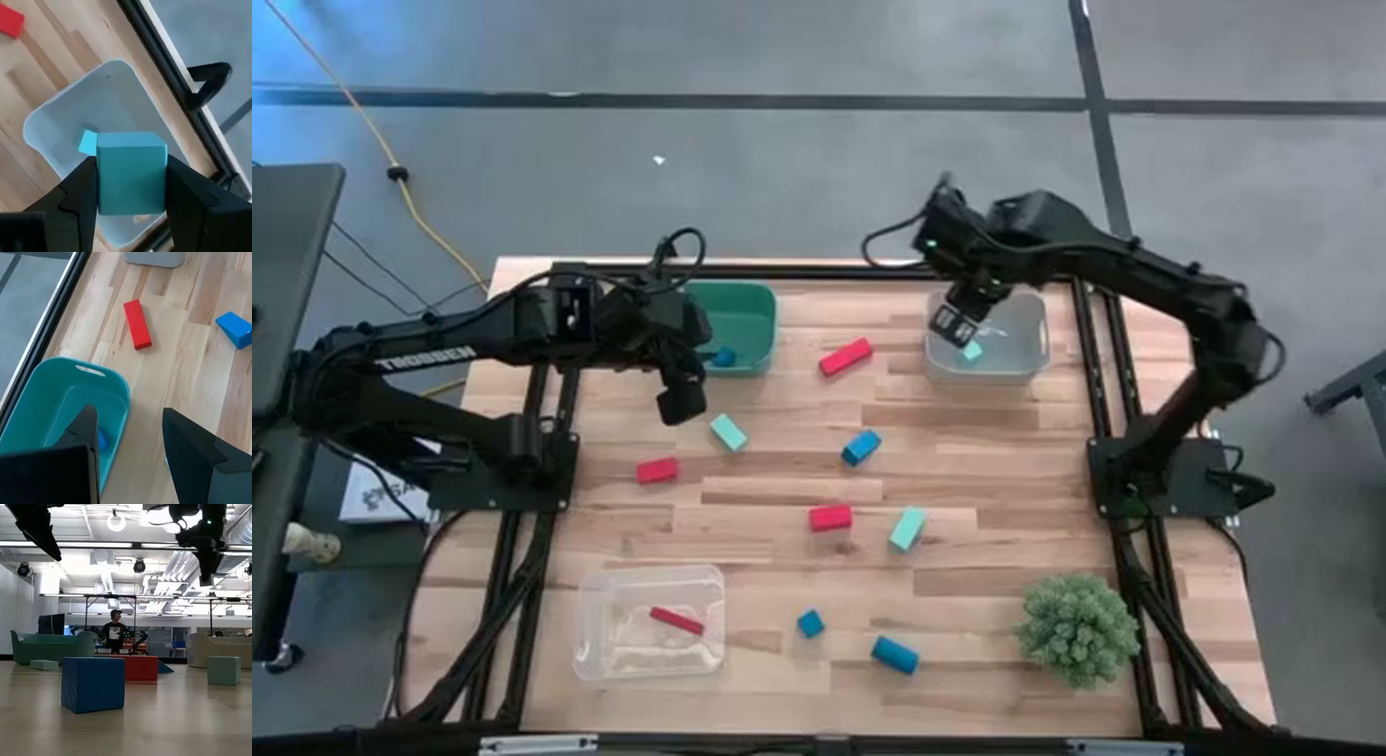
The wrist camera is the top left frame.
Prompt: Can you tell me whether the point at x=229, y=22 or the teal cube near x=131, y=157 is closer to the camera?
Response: the teal cube near x=131, y=157

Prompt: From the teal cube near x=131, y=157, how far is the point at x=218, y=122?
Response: 61.3 inches

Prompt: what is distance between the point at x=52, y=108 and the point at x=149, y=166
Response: 9.4 inches

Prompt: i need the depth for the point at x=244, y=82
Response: 62.0 inches

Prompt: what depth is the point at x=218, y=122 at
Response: 60.3 inches

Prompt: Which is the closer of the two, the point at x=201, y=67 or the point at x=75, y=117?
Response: the point at x=75, y=117

